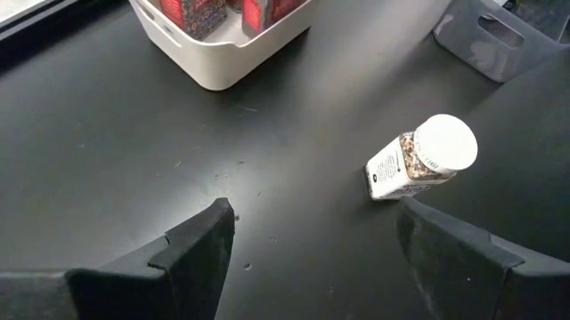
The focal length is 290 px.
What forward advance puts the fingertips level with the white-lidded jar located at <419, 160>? Roughly 113 millimeters.
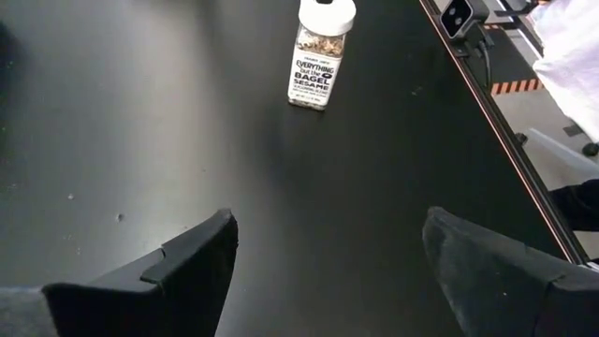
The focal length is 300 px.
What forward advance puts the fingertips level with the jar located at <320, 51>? Roughly 179 millimeters.
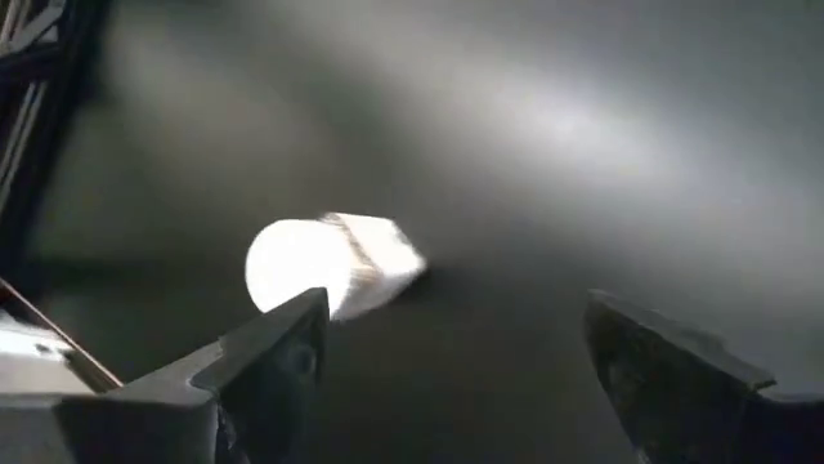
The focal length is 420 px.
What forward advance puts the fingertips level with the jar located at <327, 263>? Roughly 70 millimeters.
